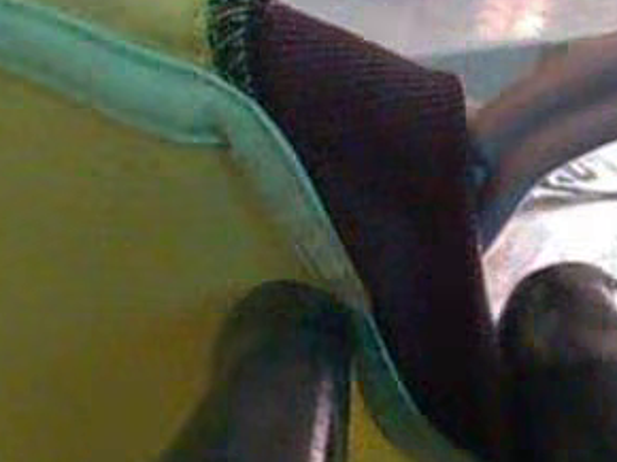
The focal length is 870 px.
Give me the range from the camera to the surface at x=207, y=231. -> approx. 99 millimetres
Range to the surface at x=354, y=64? -> approx. 89 millimetres
How far does the surface at x=145, y=111 lie from the point of view of this shot? -> approx. 98 millimetres
Is the surface at x=473, y=213 further away from the camera than the surface at x=615, y=454? Answer yes or no. -> yes
